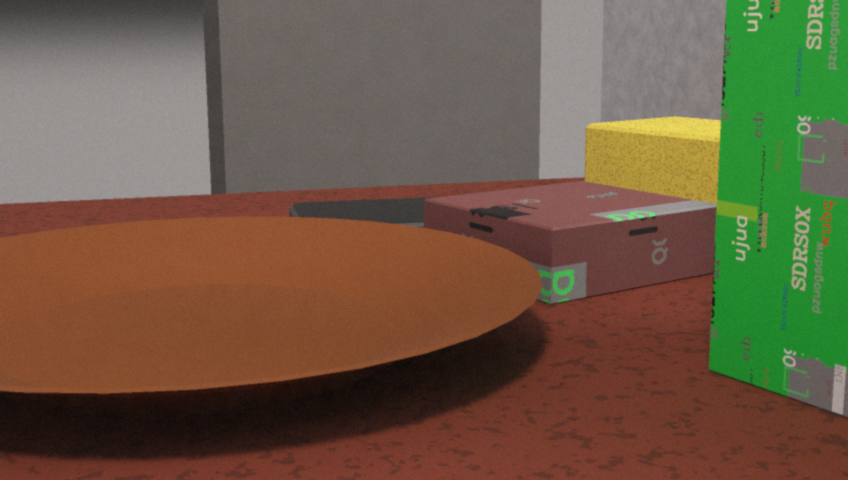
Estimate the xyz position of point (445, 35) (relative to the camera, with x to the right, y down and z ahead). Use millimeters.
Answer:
(29, -276, 1474)

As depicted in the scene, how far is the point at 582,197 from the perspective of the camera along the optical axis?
0.429 metres

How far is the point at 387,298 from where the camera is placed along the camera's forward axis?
14.14 inches

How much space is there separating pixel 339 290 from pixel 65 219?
0.224 metres

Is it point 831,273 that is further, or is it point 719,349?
point 719,349

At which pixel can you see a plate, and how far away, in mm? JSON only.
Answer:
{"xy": [237, 309], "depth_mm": 354}

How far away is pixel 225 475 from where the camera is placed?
23.5 centimetres

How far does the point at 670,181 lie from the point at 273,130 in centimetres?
96.0

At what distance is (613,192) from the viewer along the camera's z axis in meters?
0.441

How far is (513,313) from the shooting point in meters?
0.285

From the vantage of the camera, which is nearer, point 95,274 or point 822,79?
point 822,79

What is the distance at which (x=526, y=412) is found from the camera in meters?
0.271

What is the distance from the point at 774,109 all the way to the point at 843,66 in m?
0.022

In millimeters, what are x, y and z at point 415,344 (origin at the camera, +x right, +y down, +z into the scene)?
(-2, 28, 291)

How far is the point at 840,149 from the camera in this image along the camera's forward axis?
25.8 cm

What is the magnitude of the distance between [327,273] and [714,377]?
0.484ft

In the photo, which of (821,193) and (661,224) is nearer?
(821,193)

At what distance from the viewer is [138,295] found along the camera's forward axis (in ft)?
1.224
